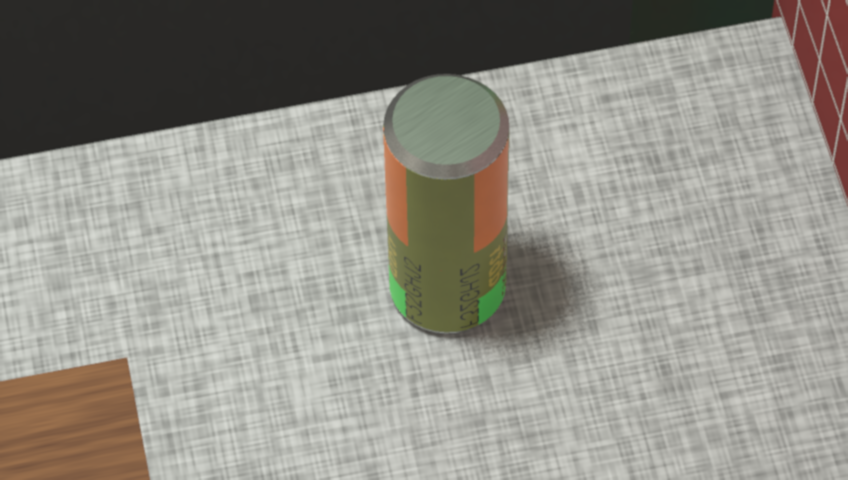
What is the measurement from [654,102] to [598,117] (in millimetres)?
28

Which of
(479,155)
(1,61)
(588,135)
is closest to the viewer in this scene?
(479,155)

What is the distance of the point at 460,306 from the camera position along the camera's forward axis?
135.3 centimetres

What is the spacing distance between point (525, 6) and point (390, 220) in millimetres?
624

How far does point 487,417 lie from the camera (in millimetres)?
1352

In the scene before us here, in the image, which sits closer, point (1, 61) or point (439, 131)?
point (439, 131)

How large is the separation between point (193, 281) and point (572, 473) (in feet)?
0.648

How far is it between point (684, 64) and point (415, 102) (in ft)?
0.713

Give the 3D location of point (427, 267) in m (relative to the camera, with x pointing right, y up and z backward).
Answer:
(0.002, -0.012, -1.327)

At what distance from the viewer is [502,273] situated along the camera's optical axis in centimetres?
135.9

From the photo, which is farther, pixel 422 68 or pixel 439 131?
pixel 422 68

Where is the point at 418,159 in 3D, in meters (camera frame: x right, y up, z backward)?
(-0.002, 0.033, -1.266)

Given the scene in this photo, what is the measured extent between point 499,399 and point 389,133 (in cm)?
15.0

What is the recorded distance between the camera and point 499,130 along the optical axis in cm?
127.3

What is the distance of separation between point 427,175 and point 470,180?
0.019 m

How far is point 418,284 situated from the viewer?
1342mm

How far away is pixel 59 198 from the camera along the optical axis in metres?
1.417

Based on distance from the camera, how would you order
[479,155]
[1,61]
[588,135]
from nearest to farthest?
[479,155] → [588,135] → [1,61]

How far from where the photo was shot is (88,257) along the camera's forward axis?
4.592ft

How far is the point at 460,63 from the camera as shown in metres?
1.963

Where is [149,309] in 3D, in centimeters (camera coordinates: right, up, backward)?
(-12.5, -3.2, -138.4)

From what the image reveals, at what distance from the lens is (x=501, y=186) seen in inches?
50.99
